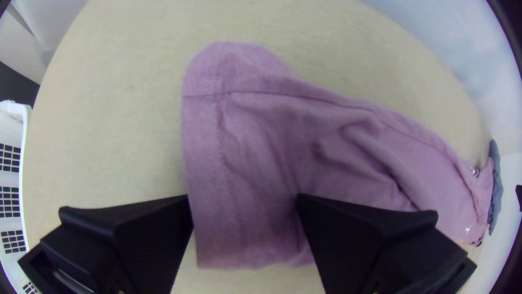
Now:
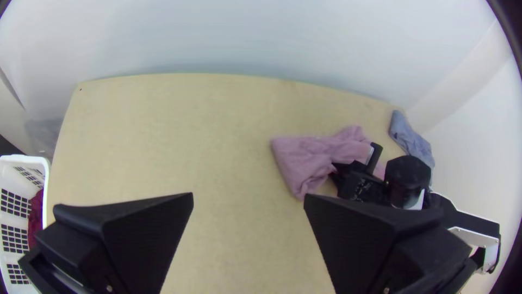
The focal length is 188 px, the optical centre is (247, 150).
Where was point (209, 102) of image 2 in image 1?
[368, 35]
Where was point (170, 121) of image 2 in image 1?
[293, 42]
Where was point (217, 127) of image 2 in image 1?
[389, 92]
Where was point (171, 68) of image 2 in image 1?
out of view
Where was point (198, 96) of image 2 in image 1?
[347, 15]
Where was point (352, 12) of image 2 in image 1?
out of view
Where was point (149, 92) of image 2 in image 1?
out of view
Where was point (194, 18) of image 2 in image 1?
out of view
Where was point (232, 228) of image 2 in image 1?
out of view
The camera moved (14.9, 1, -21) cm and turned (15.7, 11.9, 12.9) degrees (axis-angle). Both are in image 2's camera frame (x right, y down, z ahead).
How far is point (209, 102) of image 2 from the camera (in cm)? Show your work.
Match in image 1: (368, 35)
Lens distortion: too large to triangulate
Depth by eye ≈ 39.2 cm
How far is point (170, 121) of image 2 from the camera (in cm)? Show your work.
Match in image 1: (293, 42)
Lens distortion: too large to triangulate
Depth by eye ≈ 35.5 cm
